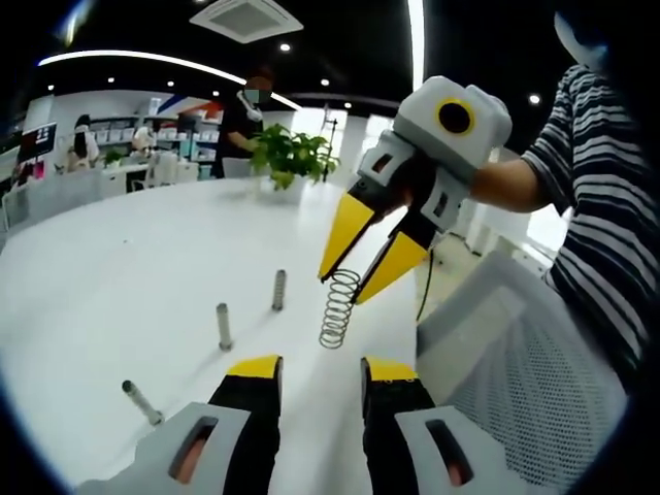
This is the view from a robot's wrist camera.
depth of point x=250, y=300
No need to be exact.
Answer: 11 inches
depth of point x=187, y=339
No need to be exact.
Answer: 8 inches
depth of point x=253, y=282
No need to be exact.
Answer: 13 inches
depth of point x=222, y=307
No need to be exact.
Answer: 7 inches
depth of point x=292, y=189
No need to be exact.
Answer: 33 inches
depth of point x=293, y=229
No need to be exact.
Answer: 23 inches
